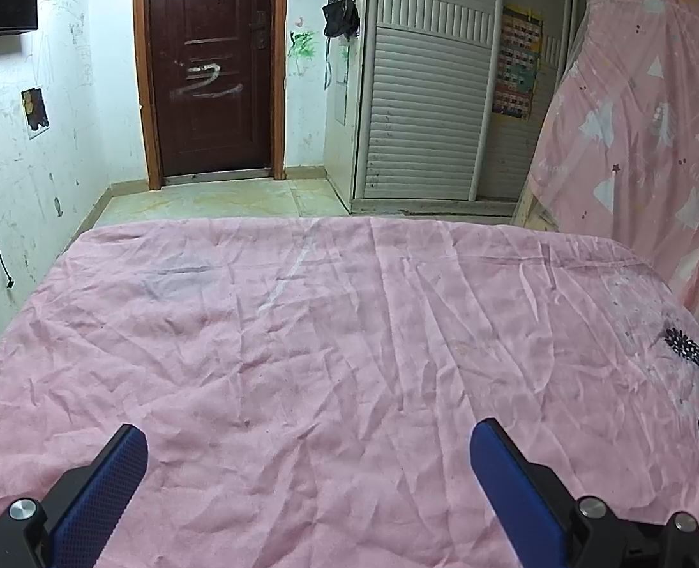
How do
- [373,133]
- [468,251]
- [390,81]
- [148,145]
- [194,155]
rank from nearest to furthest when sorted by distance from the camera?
[468,251]
[390,81]
[373,133]
[148,145]
[194,155]

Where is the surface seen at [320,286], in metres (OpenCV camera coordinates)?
(-0.018, 0.002, 0.252)

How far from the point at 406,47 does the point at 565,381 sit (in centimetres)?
193.1

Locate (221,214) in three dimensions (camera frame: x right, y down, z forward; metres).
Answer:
(-0.686, -0.384, 2.034)

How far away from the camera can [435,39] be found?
1.683 m

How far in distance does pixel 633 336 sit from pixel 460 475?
204 millimetres

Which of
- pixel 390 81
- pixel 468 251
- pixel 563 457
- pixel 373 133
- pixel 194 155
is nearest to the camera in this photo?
pixel 563 457

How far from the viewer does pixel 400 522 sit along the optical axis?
5.10 inches

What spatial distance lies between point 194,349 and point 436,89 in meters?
2.035

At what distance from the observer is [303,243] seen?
29.1 cm

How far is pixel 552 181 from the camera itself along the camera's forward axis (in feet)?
4.991

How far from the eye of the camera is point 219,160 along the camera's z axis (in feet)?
7.906

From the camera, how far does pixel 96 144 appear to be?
76.04 inches

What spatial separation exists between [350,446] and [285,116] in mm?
2459

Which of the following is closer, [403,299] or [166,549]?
[166,549]

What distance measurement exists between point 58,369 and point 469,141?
2246mm

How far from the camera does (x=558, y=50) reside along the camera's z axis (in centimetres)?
185.9

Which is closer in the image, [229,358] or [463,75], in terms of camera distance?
[229,358]

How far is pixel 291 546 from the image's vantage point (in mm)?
117

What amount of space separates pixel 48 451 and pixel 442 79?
84.33 inches

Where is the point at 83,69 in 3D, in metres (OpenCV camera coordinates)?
(-1.468, -1.292, 1.629)

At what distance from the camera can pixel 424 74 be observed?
70.20 inches

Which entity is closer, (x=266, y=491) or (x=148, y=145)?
(x=266, y=491)
